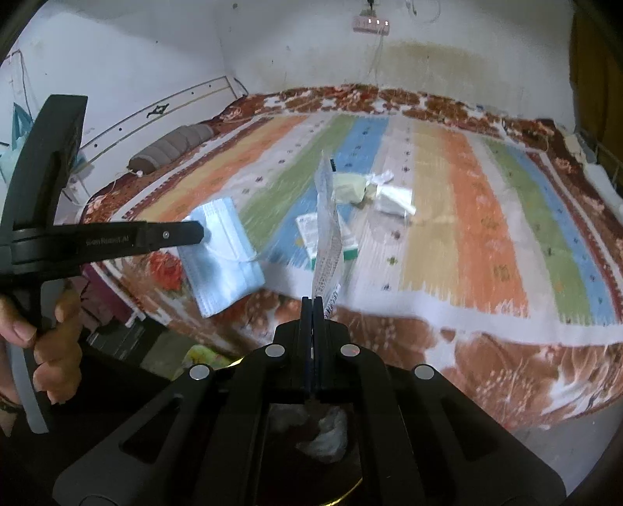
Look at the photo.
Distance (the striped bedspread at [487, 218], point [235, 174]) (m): 0.62
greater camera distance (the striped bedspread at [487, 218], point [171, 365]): point [171, 365]
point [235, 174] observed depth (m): 0.61
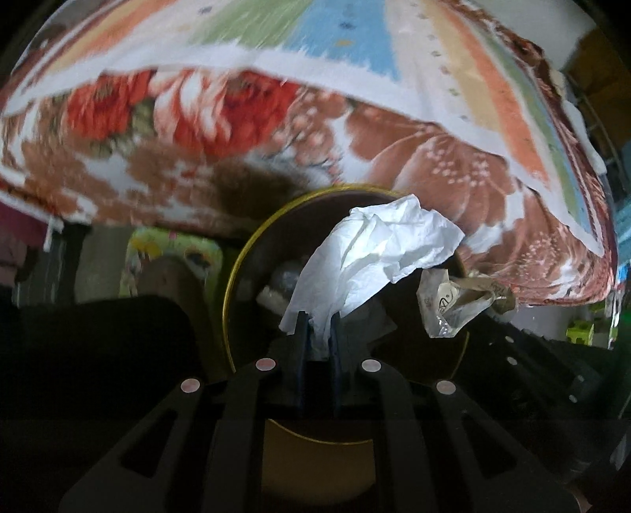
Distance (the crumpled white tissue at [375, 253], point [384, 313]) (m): 0.26
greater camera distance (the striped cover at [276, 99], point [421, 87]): point [421, 87]
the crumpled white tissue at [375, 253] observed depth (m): 0.13
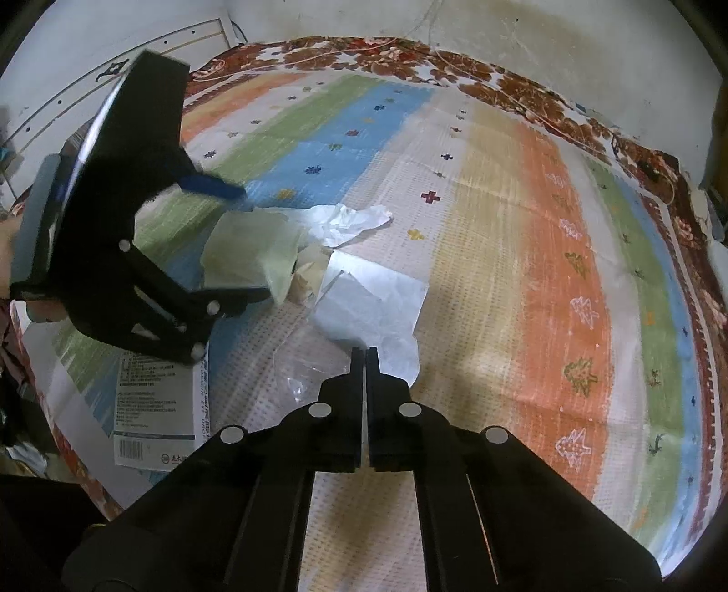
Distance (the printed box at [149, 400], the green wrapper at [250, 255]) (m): 0.12
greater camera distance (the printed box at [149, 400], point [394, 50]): point [394, 50]
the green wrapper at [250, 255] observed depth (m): 0.18
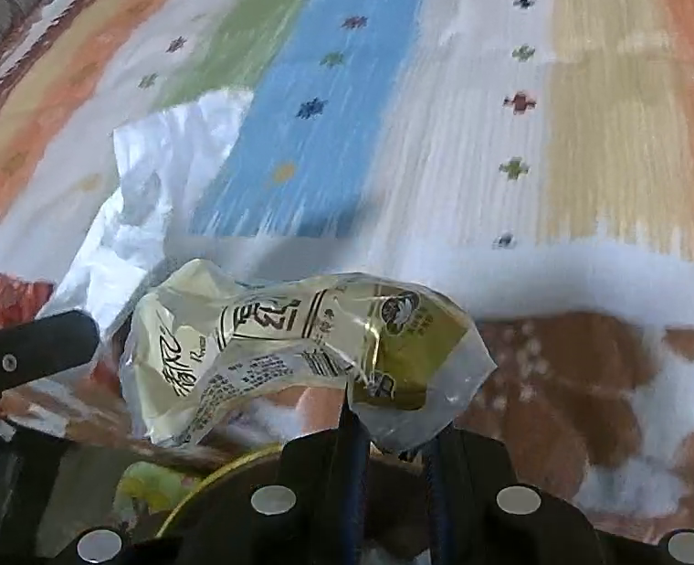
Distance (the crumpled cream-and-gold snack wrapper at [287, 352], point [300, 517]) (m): 0.04
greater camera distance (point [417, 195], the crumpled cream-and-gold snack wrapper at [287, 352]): point [417, 195]
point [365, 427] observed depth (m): 0.10
